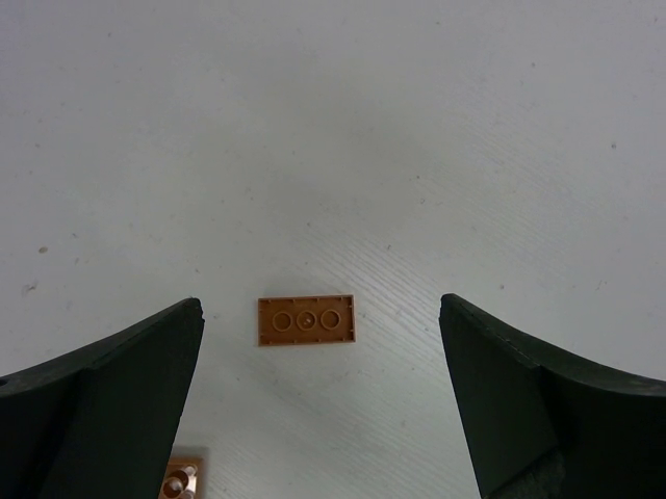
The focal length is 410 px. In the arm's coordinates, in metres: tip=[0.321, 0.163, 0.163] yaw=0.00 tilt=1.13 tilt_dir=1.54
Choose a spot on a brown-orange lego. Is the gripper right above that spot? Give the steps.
Brown-orange lego: at (302, 319)
Going straight down, the gripper lands at: (314, 331)
Offset right in the picture ≈ -0.008 m
Offset up in the picture ≈ 0.008 m
Picture right, in the arm's axes = (cos(yaw), sin(yaw)) = (cos(0.00), sin(0.00)) = (1.000, 0.000)
Picture up, in the arm's axes = (-sin(yaw), cos(yaw)) = (0.000, 1.000)
Move = offset right × picture right + offset up × picture up = -0.008 × (1.000, 0.000) + 0.008 × (0.000, 1.000) = (-0.008, 0.008) m
Goal = tip + move = (0.321, 0.163) + (-0.008, 0.008) = (0.313, 0.171) m
Length of the move = √((-0.008)² + 0.008²) = 0.011 m
Lined up (within 0.02 m)? 0.011 < 0.02, so yes
